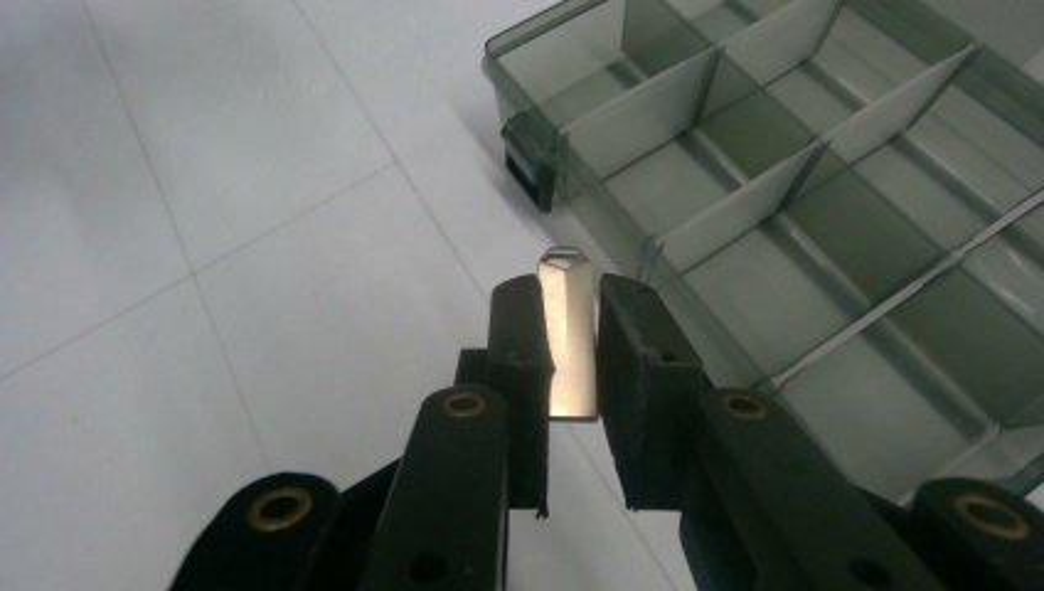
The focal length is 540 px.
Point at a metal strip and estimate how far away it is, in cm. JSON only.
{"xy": [567, 333], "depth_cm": 9.2}
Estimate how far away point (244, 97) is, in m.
0.244
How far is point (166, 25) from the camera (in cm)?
26.6
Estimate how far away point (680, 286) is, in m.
0.147
